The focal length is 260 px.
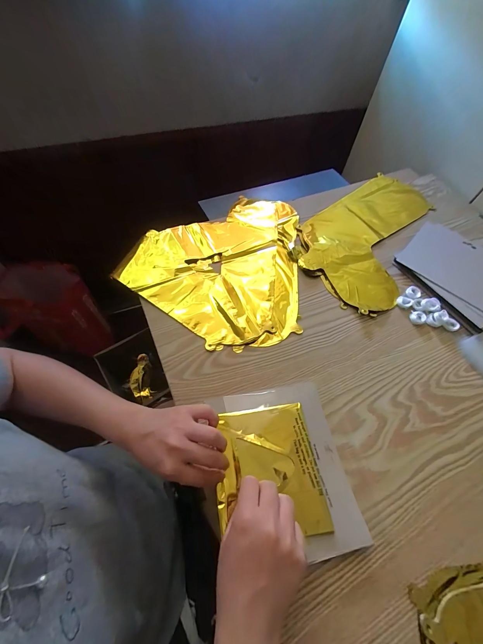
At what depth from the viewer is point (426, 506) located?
327mm

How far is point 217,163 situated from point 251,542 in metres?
1.103

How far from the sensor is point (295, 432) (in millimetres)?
349

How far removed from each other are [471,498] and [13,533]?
487 mm

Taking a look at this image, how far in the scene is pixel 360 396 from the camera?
39.3 centimetres

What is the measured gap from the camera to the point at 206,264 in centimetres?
50.6

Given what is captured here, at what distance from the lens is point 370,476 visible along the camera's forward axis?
0.340m

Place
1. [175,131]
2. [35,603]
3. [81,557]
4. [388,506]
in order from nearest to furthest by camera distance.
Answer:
[35,603], [81,557], [388,506], [175,131]

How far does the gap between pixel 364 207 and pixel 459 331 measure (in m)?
0.339

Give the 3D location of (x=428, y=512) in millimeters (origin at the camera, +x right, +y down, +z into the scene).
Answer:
(230, 235, 324)

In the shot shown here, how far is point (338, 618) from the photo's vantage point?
0.882 feet

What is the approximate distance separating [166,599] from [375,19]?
1.542 m

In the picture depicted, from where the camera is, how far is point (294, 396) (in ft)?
1.250

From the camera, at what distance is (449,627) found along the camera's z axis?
271 millimetres

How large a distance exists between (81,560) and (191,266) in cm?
41.4

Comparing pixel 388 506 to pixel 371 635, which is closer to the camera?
pixel 371 635

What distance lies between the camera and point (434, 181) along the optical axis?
0.711 metres

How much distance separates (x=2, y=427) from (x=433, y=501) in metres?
0.497

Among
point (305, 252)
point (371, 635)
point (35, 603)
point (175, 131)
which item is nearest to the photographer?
point (35, 603)

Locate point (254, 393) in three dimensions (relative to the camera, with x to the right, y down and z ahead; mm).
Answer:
(19, 103, 379)

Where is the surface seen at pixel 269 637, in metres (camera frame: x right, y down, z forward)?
(0.021, 0.240, 0.200)

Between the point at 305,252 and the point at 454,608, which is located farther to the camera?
the point at 305,252

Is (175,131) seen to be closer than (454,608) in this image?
No
